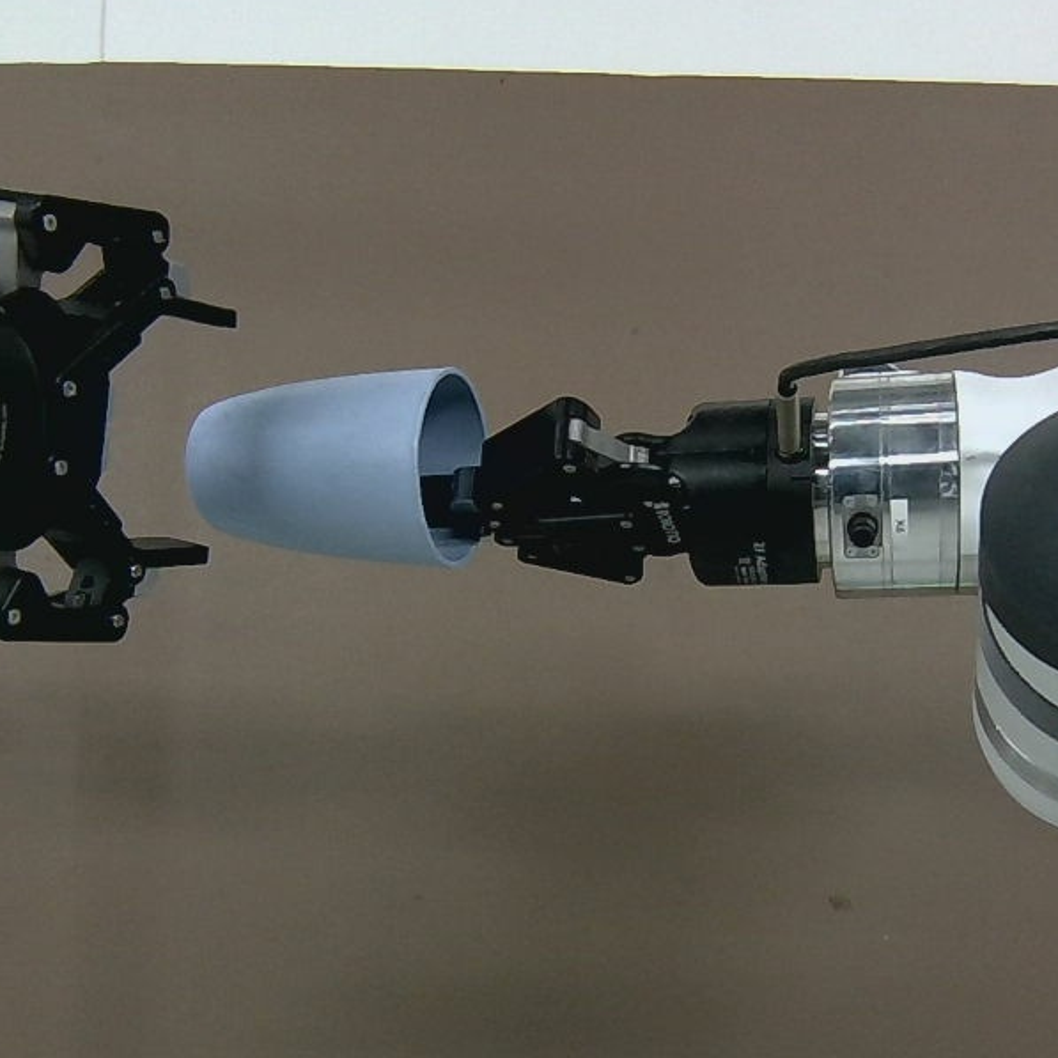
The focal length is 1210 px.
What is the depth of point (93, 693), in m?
0.84
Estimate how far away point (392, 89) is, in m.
0.88
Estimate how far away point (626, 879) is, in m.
0.84
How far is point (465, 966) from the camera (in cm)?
83.8
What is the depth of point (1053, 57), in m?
0.89
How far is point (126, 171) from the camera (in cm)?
87.8
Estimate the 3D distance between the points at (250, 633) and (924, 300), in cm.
54.0
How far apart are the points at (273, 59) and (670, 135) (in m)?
0.30
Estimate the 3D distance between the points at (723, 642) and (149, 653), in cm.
40.4
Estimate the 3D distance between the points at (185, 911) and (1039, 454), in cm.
69.6
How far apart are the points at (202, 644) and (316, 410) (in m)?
0.44
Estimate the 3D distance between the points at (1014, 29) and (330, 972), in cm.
84.2
